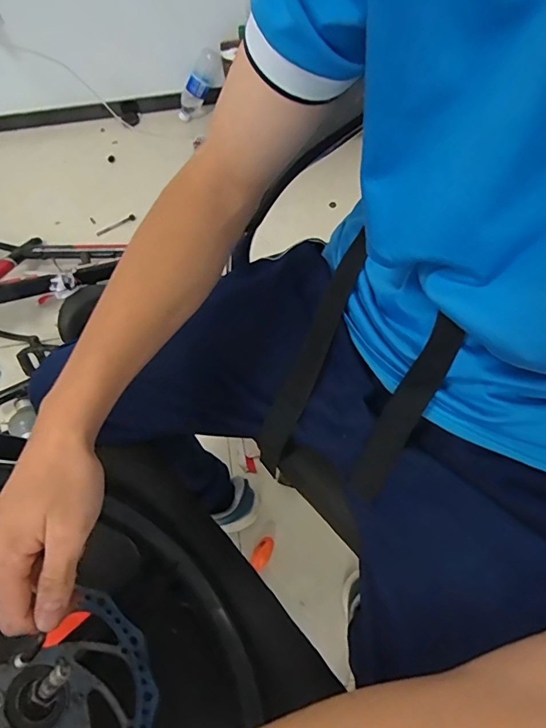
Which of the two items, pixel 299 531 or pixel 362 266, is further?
pixel 299 531

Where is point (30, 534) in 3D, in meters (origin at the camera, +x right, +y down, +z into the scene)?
(-0.146, 0.103, 0.275)

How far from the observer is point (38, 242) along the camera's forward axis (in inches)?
48.68

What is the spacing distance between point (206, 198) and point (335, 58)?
0.416 ft

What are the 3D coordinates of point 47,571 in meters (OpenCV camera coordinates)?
(-0.138, 0.127, 0.279)

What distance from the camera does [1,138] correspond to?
1.430 m

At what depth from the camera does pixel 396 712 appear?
0.176 metres

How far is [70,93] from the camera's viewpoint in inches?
52.50

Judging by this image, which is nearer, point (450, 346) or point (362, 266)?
point (450, 346)

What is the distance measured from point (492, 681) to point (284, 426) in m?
0.324

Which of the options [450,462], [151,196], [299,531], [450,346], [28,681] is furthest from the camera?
[151,196]

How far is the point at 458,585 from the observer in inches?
15.01

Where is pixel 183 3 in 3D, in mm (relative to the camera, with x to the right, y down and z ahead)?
(-245, -987, 1252)

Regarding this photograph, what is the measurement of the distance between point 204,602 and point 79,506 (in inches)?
8.77

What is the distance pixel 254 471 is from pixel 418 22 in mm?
875

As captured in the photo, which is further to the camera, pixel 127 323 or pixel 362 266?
pixel 362 266

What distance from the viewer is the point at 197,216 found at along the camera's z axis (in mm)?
341

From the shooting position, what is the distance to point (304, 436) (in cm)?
49.2

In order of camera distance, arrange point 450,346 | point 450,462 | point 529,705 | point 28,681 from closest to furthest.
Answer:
point 529,705 → point 28,681 → point 450,346 → point 450,462

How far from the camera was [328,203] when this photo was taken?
4.277 ft

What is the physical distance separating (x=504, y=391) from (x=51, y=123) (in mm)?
1596

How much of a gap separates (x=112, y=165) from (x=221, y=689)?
1.397 m

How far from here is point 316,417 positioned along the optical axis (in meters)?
0.476
